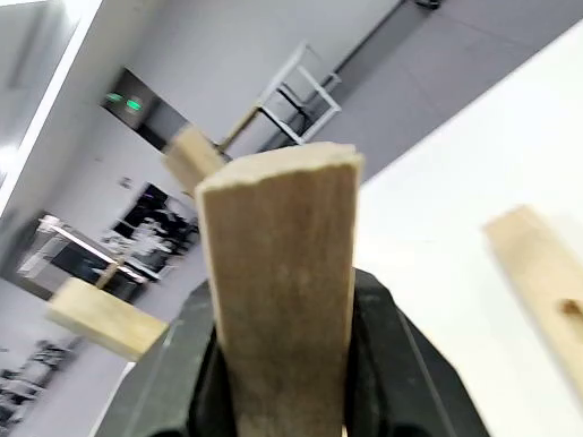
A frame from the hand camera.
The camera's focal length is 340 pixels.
Depth reading at the leg at (281, 275)? Roughly is fine. Answer in a sentence.
The depth is 6 cm.
I want to know how far the spot at (198, 339) is from the camera. Roughly is fine. Tell me briefly.
6 cm, roughly.
Tell me if the spot at (580, 361) is beyond 8 cm from the camera. (Y/N)
Y
Estimate the distance between the camera and the spot at (240, 368). Roughly is fine. Tell me briefly.
About 6 cm from the camera.
How far is the leg at (281, 275) away from the spot at (393, 336)? Roughly is fine. Tell me briefly.
~2 cm
What distance separates the spot at (393, 336) from the camera? Roughly is fine. Tell me briefly.
Roughly 6 cm from the viewpoint.
Is the spot at (457, 123) more than 20 cm from where the picture was taken? (Y/N)
Y
For this image, determine the depth of the spot at (344, 157). Roughly is fine. Answer in a sentence.
It's roughly 6 cm from the lens.
